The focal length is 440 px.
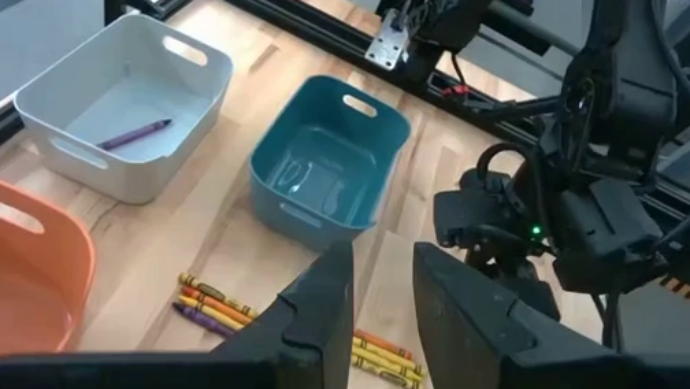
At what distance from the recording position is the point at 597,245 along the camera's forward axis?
1.018 feet

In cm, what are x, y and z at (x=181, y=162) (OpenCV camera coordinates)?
(-18.1, -3.6, 48.8)

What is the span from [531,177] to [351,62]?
420 mm

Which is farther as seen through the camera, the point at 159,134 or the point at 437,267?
the point at 159,134

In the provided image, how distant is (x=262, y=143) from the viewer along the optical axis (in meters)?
0.457

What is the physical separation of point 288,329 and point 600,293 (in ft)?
1.141

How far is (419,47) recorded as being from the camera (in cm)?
69.1

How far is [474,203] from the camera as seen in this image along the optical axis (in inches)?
16.84

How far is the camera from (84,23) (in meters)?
1.723

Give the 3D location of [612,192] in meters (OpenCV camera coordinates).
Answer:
(0.199, -0.002, 0.329)

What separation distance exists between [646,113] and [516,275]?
17.3cm

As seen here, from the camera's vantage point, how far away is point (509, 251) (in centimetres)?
41.0

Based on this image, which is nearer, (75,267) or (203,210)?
(75,267)

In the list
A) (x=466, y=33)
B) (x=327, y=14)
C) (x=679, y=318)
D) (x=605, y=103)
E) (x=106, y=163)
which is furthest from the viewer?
(x=679, y=318)

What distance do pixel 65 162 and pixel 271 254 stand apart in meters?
0.219

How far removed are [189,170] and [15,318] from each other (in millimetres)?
213

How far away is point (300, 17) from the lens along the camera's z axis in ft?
2.429

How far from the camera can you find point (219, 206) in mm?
488

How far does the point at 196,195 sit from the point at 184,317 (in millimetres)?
137

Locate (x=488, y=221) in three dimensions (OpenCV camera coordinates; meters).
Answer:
(0.132, 0.024, 0.409)

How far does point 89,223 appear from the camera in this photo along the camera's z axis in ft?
1.404

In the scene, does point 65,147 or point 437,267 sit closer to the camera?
point 437,267

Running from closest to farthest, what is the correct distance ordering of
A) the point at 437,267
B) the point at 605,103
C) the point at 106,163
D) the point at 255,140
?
the point at 437,267 < the point at 605,103 < the point at 106,163 < the point at 255,140
